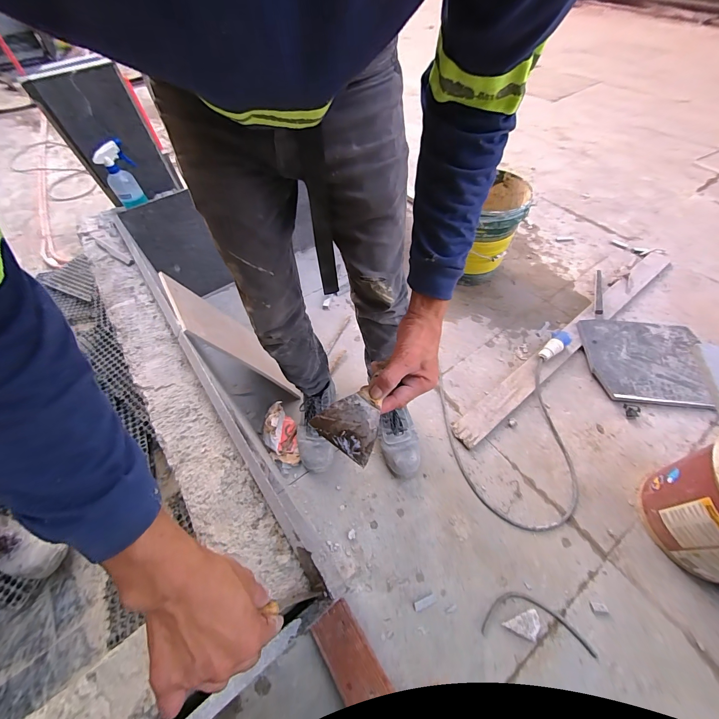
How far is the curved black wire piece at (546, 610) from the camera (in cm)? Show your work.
Edge pixels: (481, 627), (597, 653)
Physical span ≈ 26.0 cm
Apparent span = √((597 - 481)² + (653 - 627)²) = 119 px
Focal length ≈ 320 px
Distance from the camera = focal length × physical span / apparent span = 320 × 26.0 / 119 = 69.9 cm
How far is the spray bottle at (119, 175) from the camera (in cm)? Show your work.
Edge pixels: (102, 144), (141, 205)
Physical span ≈ 21.5 cm
Apparent span = √((141 - 102)² + (205 - 144)²) = 72 px
Distance from the camera = focal length × physical span / apparent span = 320 × 21.5 / 72 = 95.6 cm
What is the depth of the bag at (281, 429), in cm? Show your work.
Edge pixels: (276, 401), (283, 463)
Physical span ≈ 18.0 cm
Apparent span = √((283 - 276)² + (463 - 401)²) = 62 px
Distance from the camera = focal length × physical span / apparent span = 320 × 18.0 / 62 = 92.9 cm
